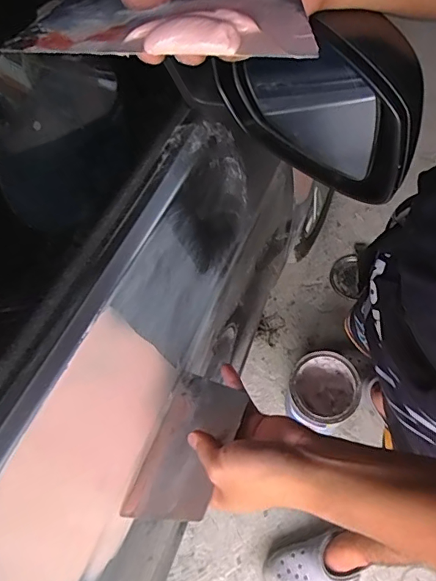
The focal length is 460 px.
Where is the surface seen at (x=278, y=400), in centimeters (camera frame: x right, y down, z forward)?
(17.2, 30.0, 130.7)

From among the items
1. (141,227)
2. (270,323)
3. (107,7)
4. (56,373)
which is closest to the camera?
(107,7)

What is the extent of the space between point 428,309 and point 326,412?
0.88 meters

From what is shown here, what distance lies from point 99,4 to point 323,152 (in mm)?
322

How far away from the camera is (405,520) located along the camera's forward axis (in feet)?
1.03

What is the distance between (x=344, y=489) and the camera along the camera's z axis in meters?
0.34

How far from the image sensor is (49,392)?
35.8 cm

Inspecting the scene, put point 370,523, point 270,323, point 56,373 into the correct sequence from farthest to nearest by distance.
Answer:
point 270,323 > point 56,373 > point 370,523

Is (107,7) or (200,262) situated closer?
(107,7)

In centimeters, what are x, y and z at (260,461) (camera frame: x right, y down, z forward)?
(3.4, 13.1, 37.1)

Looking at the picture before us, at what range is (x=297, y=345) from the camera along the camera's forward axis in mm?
1373

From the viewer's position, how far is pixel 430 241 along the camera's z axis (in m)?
0.35

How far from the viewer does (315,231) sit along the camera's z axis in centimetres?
146.4

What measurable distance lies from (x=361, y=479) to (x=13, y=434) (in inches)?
9.61

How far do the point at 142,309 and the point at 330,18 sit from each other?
282 millimetres

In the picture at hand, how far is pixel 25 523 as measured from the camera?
357mm

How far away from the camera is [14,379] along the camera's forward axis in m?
0.34

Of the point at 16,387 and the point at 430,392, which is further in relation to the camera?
the point at 430,392

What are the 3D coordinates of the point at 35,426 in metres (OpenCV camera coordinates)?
(-0.129, 0.095, 0.353)

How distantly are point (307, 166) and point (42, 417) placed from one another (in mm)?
289

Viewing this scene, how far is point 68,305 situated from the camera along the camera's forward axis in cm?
37.0

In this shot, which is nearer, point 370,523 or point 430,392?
point 370,523

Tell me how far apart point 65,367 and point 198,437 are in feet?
0.47
